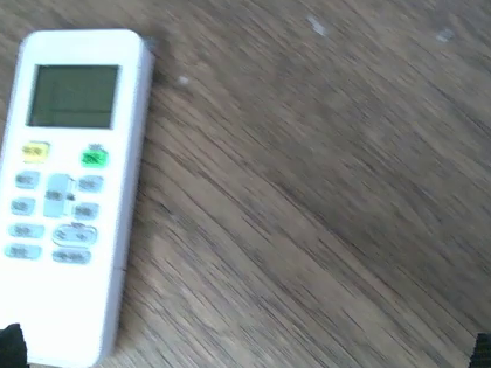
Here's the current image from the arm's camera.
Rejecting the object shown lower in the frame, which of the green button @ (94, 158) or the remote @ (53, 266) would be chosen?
the green button
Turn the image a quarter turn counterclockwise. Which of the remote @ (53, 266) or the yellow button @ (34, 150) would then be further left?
the yellow button
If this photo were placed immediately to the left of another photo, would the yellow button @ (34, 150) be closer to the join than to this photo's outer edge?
no
